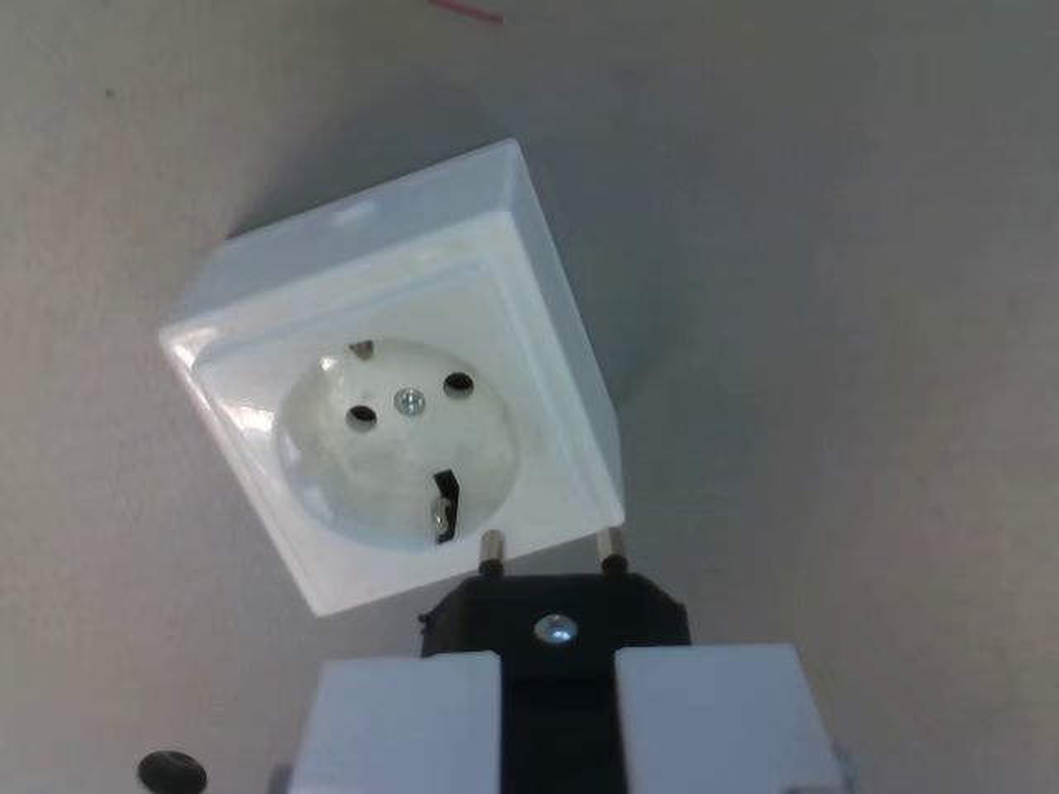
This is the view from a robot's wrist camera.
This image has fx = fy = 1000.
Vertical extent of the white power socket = 5.5 cm
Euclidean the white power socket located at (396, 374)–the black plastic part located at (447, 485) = 2.3 cm
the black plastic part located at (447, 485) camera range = 17.6 cm
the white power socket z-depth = 16.6 cm
